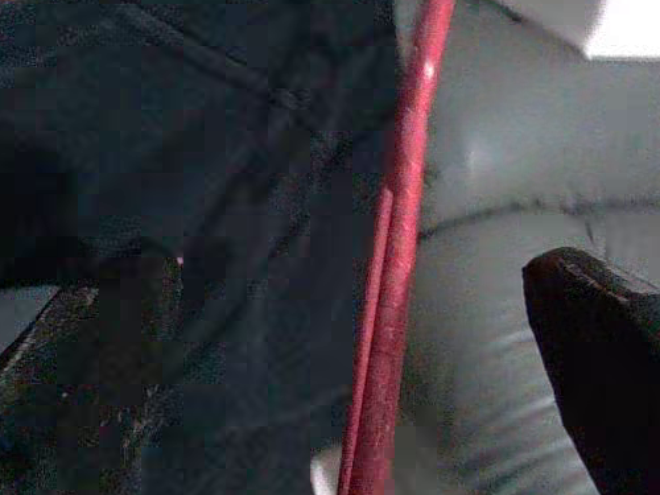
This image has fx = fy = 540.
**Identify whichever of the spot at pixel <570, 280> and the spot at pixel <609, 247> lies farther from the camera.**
spot at pixel <609, 247>

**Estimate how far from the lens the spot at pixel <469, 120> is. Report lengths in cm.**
54

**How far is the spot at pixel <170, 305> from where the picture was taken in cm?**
10

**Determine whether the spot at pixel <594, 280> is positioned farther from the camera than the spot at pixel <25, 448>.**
Yes.

